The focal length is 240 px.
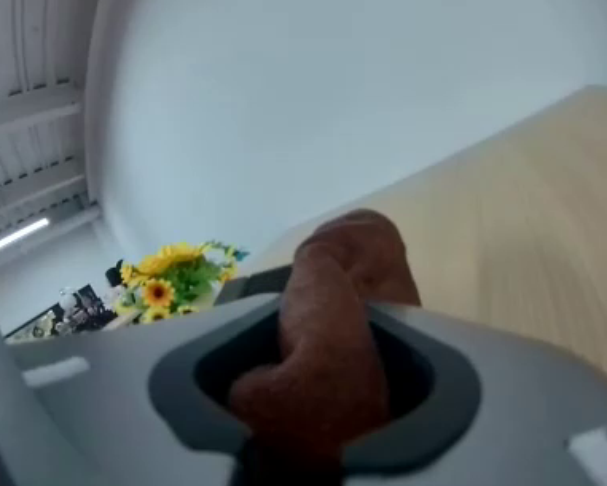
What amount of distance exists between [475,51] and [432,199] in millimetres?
347

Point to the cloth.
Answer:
(338, 317)

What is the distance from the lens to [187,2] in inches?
23.85

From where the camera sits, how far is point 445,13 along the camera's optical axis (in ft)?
0.994

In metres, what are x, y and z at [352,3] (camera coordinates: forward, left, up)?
(0.384, -0.115, 0.559)

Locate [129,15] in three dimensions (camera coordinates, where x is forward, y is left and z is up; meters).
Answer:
(0.824, 1.066, 1.243)

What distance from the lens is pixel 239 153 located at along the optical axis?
90.3cm

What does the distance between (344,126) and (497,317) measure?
595 millimetres

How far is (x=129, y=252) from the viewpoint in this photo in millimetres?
3458

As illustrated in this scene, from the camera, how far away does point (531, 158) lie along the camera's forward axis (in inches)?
9.37

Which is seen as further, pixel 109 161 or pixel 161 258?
pixel 109 161

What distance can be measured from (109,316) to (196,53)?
5.908ft

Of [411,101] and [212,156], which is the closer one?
[411,101]

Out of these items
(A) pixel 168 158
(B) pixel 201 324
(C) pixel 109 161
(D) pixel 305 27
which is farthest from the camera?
(C) pixel 109 161

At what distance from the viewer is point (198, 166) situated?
113.1cm

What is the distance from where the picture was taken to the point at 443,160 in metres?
0.496

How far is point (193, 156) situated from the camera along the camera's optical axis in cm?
111.0

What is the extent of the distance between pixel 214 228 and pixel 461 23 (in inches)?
55.41
